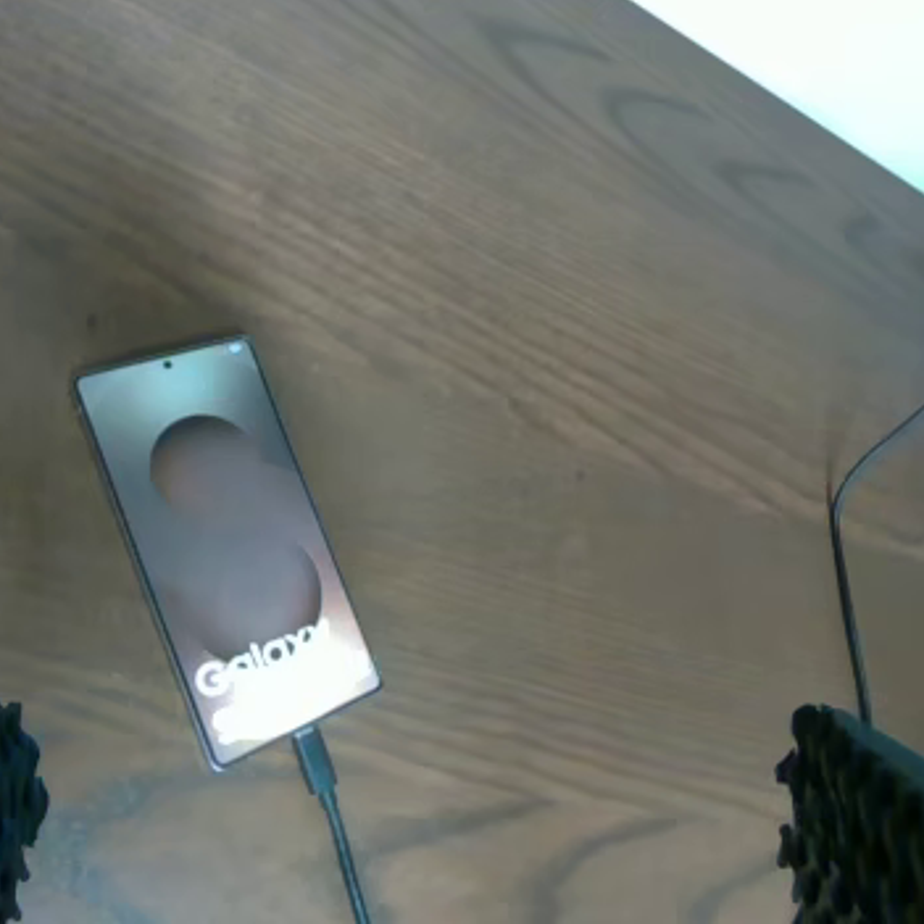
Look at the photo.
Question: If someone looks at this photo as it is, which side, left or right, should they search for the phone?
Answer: left

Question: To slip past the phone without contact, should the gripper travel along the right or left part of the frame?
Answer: right

